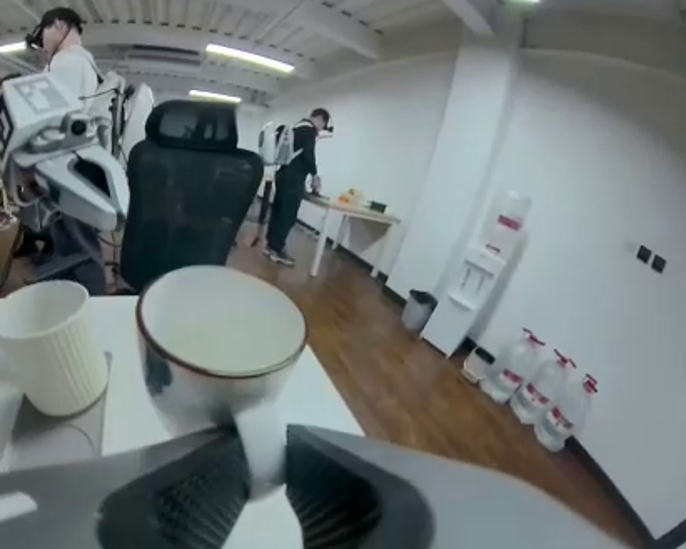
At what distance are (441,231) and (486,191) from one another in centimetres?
52.5

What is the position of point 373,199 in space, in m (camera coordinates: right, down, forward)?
(0.401, -0.957, 3.296)

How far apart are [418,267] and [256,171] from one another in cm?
215.1

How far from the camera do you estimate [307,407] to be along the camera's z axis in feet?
0.941

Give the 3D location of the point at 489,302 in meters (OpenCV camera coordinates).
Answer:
(1.277, 0.218, 2.153)

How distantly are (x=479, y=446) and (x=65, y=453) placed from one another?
182.1cm

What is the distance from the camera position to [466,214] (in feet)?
7.245

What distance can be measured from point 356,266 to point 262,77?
4.612 m

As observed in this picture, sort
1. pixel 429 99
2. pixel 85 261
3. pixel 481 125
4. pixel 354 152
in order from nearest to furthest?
pixel 85 261, pixel 481 125, pixel 429 99, pixel 354 152

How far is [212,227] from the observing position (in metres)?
0.678

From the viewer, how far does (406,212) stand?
2935mm

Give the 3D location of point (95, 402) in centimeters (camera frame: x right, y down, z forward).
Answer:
(-24.8, 13.2, 15.9)

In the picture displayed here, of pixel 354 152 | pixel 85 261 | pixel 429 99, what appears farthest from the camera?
pixel 354 152

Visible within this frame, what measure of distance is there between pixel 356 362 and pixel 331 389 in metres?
1.385

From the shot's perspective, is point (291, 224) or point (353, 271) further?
point (353, 271)

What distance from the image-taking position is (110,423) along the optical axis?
0.155m

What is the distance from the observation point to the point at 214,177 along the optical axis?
2.163ft

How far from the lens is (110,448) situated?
0.135 m

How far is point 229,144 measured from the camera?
2.163 feet

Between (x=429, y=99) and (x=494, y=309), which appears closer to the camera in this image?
(x=494, y=309)

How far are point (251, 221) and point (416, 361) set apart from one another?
3.178m

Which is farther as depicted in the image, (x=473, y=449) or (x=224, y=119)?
(x=473, y=449)

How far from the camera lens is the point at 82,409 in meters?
0.143
